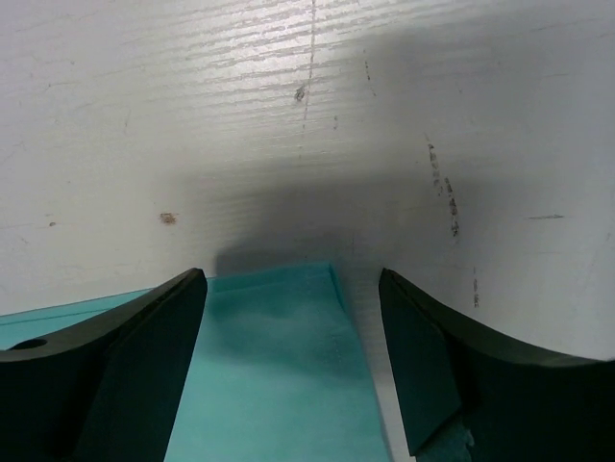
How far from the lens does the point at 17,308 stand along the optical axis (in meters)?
0.186

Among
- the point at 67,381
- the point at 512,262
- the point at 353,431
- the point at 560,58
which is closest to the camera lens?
the point at 67,381

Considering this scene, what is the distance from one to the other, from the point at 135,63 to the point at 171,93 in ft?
0.051

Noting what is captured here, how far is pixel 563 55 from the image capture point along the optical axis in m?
0.112

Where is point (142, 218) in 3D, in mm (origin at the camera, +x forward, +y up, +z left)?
(155, 8, 68)

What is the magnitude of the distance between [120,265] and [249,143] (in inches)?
3.26

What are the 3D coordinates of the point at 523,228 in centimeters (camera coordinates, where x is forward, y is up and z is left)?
(13.5, 0.3, -7.8)

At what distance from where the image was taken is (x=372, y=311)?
158mm

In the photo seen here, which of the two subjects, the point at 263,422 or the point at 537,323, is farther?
the point at 263,422

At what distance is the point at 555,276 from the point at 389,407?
9.3cm

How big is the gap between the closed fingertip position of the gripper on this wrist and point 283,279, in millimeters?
9

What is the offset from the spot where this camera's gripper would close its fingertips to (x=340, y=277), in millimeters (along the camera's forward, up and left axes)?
(4, 0, -20)

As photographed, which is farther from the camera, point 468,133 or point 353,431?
point 353,431

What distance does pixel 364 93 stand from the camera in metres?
0.125

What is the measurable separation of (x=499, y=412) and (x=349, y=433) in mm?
147

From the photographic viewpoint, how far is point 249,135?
135mm

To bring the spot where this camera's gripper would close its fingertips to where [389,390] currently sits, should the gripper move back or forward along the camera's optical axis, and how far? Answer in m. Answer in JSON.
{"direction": "forward", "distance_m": 0.024}

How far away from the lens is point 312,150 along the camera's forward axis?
134mm

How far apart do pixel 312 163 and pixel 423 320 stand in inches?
2.70

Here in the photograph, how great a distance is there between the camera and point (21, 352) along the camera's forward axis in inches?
2.60

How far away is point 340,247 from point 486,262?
2.19 inches

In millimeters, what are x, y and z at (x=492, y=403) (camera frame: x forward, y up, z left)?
(60, -27, -30)

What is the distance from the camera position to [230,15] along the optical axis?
0.395 feet

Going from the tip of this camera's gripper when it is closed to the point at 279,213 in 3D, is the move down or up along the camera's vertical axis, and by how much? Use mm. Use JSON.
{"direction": "up", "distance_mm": 26}

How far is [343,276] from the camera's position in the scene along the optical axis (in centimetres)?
15.3

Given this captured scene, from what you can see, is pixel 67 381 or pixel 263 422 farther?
pixel 263 422

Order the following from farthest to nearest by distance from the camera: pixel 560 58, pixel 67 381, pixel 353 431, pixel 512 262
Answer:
pixel 353 431 → pixel 512 262 → pixel 560 58 → pixel 67 381
